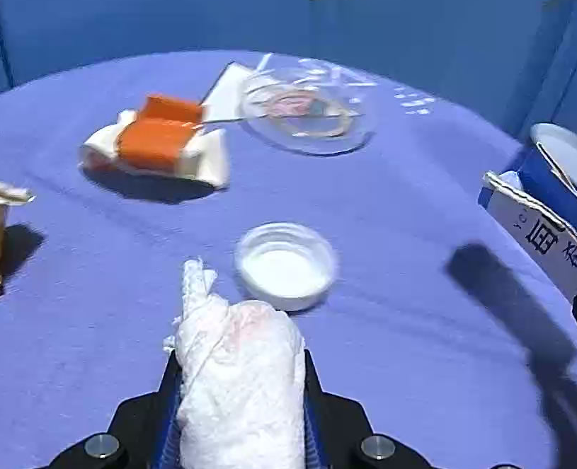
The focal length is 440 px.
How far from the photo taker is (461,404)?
0.160m

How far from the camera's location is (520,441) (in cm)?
15.1

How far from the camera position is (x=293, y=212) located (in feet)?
0.714

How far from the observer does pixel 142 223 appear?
0.647ft

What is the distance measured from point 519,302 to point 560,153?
0.312 ft

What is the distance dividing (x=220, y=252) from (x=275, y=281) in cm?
3.2

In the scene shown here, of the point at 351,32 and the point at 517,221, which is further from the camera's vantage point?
the point at 351,32

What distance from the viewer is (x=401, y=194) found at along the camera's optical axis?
24.2cm

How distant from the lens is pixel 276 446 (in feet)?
0.277

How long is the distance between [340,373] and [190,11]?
0.376 meters

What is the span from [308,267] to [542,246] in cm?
10.1

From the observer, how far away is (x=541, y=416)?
160 millimetres

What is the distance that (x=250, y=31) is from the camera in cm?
45.1

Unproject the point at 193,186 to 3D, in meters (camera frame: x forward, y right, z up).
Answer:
(0.219, -0.048, 0.025)

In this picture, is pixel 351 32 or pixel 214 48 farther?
pixel 351 32

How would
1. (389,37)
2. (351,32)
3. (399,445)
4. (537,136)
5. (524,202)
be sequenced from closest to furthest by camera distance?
(399,445) → (524,202) → (537,136) → (351,32) → (389,37)

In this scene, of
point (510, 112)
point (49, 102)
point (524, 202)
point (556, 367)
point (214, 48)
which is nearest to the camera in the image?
point (524, 202)

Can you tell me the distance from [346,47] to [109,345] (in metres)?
0.542

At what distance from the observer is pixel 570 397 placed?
168 millimetres

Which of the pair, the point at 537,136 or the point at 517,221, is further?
the point at 537,136

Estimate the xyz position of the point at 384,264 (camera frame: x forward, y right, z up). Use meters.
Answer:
(0.204, 0.046, -0.014)

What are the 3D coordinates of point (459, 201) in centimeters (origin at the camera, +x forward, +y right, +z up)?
(24.8, 10.2, 2.0)

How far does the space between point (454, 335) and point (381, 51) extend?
0.557 m
